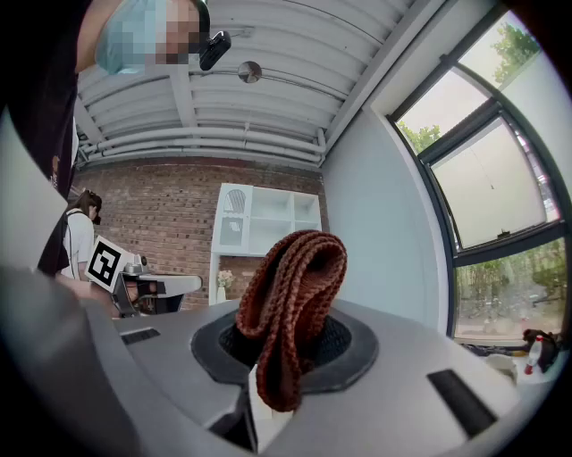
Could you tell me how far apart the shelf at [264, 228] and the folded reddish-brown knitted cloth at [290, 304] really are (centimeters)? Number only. 142.6
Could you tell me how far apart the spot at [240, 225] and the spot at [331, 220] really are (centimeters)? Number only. 116.4
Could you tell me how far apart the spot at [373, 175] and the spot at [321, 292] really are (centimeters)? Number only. 138.7
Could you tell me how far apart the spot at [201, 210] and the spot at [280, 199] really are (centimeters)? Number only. 91.4
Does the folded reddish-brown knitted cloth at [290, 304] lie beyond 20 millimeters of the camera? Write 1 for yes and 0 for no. 1
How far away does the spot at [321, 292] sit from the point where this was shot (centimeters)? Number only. 6.9
